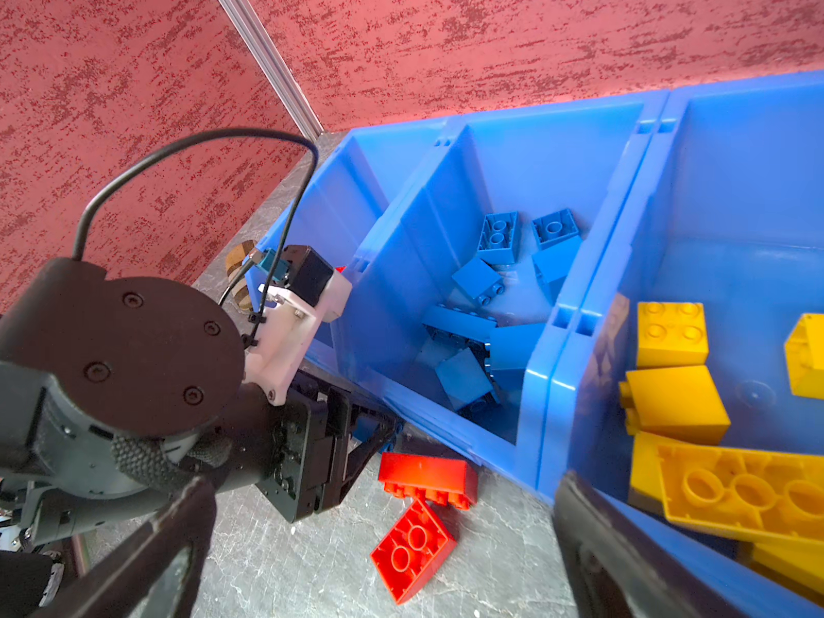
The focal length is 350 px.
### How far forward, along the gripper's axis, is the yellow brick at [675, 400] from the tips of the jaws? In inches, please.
3.5 inches

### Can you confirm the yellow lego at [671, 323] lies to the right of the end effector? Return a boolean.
true

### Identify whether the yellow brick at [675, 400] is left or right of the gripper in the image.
right

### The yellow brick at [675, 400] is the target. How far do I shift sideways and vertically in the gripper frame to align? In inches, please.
6.5 inches to the right, 1.7 inches down

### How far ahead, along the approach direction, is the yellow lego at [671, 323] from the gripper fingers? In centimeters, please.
12.2 centimeters

